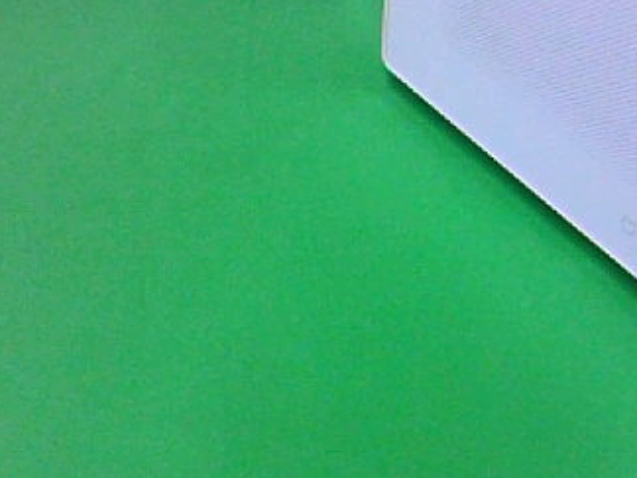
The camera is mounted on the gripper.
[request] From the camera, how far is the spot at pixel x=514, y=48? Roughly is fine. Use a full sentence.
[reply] Measured from the camera, the spot at pixel x=514, y=48 is 18 in away.
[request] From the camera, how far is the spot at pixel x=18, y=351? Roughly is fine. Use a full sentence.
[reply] Measured from the camera, the spot at pixel x=18, y=351 is 17 in away.
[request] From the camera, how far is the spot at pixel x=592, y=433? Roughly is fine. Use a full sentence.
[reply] Measured from the camera, the spot at pixel x=592, y=433 is 16 in away.
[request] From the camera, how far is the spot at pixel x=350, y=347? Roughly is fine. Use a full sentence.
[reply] Measured from the camera, the spot at pixel x=350, y=347 is 17 in away.
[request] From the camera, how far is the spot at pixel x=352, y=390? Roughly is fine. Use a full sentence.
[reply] Measured from the camera, the spot at pixel x=352, y=390 is 17 in away.
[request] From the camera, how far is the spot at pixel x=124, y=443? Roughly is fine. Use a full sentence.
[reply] Measured from the camera, the spot at pixel x=124, y=443 is 16 in away.
